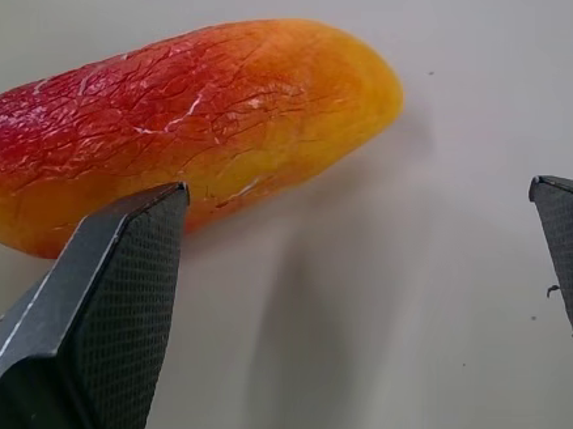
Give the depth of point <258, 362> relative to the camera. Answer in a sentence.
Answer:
Measured from the camera, point <258, 362> is 13 centimetres away.
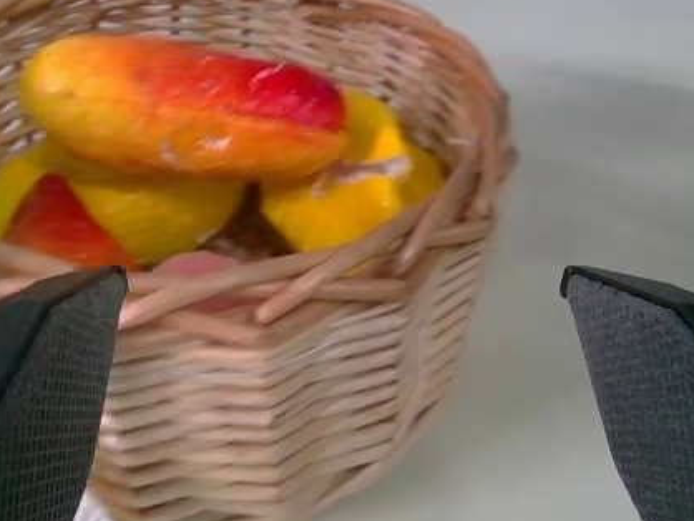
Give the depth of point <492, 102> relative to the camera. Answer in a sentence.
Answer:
Measured from the camera, point <492, 102> is 20 centimetres away.
